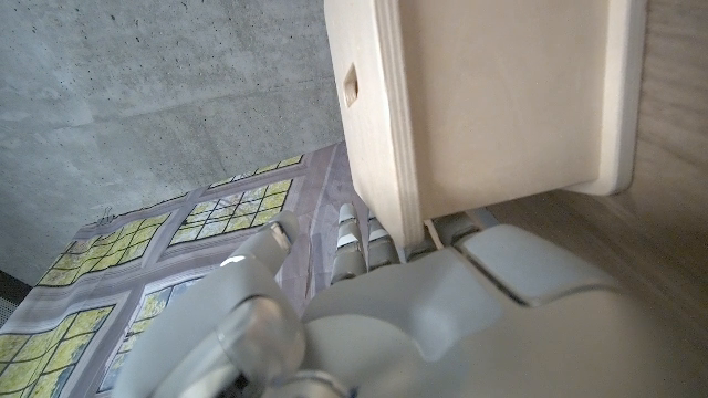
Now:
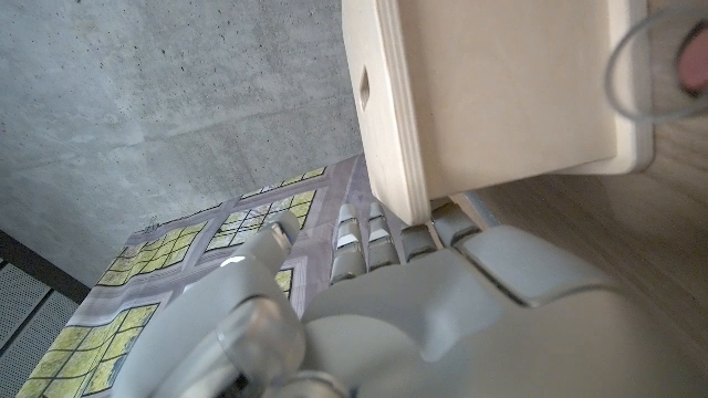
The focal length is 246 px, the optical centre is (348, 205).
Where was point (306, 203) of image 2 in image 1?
[282, 194]
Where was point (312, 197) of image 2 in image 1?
[288, 187]
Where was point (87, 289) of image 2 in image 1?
[29, 289]
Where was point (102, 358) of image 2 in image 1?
[43, 370]
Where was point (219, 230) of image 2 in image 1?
[184, 222]
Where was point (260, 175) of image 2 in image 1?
[231, 162]
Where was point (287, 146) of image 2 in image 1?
[260, 132]
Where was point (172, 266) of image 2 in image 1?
[129, 263]
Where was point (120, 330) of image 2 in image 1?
[65, 336]
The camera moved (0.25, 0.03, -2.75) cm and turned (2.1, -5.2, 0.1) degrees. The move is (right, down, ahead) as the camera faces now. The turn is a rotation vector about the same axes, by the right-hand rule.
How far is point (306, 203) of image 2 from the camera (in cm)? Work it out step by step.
Same point in image 1: (282, 194)
Lens distortion: small
Without the rotation = (282, 194) rotated by (-2.1, 5.2, -0.1) degrees = (305, 203)
Parallax in x = 305 - 306 = -1 px, too small to triangulate
Depth by eye: about 73.1 cm
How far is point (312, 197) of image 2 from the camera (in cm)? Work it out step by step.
Same point in image 1: (288, 187)
Lens distortion: small
Without the rotation = (288, 187) rotated by (-2.1, 5.2, -0.1) degrees = (311, 196)
Parallax in x = 311 - 312 = -1 px, too small to triangulate
Depth by eye: about 75.1 cm
